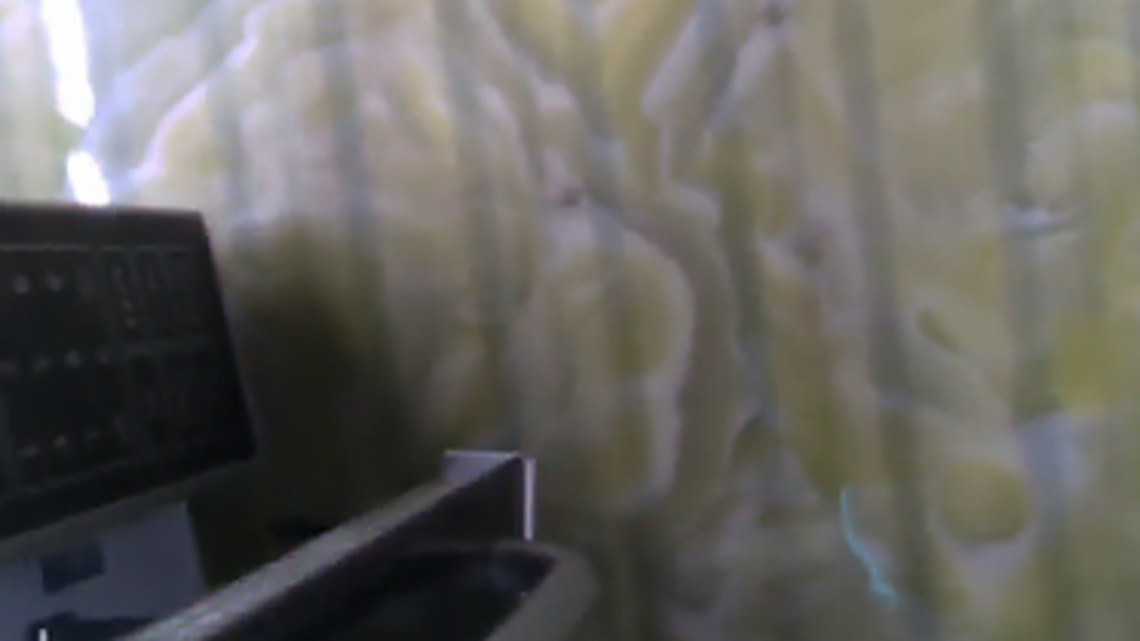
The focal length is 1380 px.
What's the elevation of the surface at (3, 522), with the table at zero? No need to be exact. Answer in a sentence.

Its height is 6 inches.

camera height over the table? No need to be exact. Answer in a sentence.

It's 17 inches up.

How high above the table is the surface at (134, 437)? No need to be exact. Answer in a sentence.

It's 4 inches up.

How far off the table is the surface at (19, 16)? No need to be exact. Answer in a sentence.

It's 0 inches up.

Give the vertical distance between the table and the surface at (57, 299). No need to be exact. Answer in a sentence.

Its height is 5 inches.

